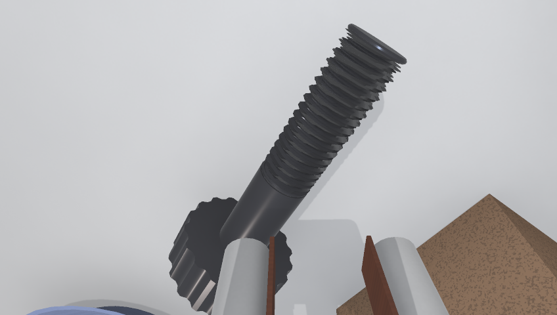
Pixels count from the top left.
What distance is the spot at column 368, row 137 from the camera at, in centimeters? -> roughly 12.8 cm
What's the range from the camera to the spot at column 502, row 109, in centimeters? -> roughly 11.6 cm
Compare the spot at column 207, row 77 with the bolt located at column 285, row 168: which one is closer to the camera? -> the bolt located at column 285, row 168
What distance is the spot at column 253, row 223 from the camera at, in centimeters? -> roughly 11.3 cm
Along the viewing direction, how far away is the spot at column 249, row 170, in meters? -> roughly 0.142 m
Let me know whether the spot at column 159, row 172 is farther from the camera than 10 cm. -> yes
